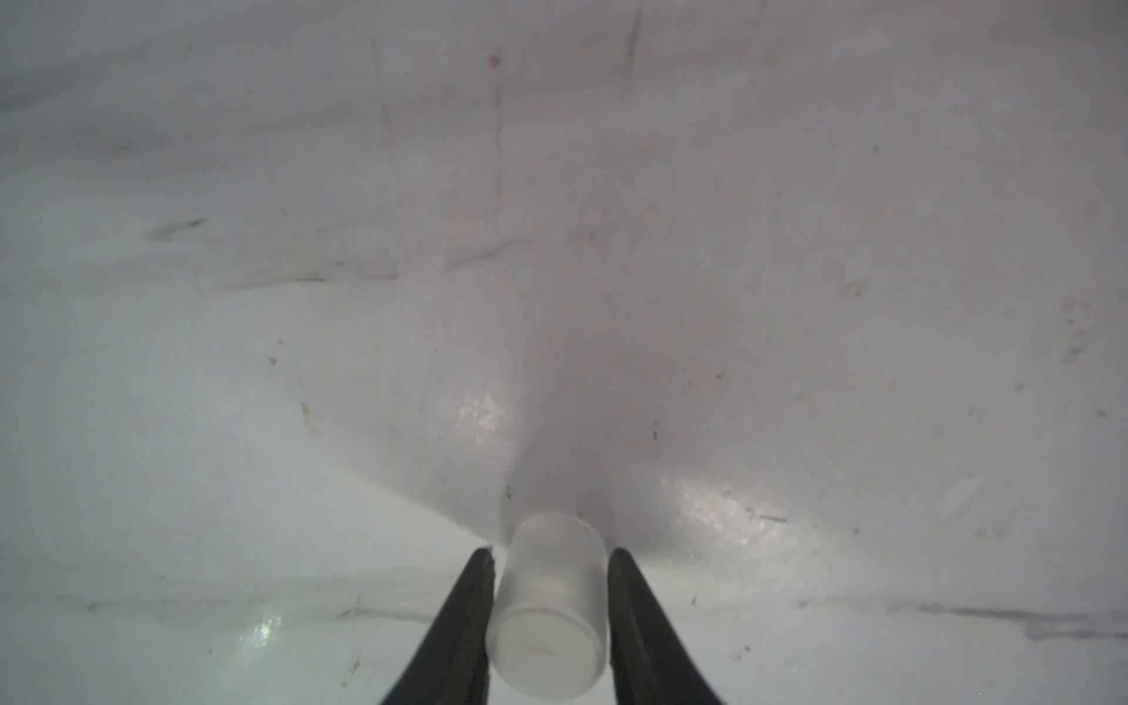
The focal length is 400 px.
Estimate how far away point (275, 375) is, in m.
0.098
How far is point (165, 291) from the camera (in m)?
0.095
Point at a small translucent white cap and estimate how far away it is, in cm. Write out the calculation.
Position in the image: (546, 635)
Edges: (494, 606), (606, 606)
Span in pixels = 606 - 494 = 112 px
Real span ~ 2.3 cm
Depth = focal length * real span / span in pixels = 400 * 2.3 / 112 = 8.2 cm
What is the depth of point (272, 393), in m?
0.100
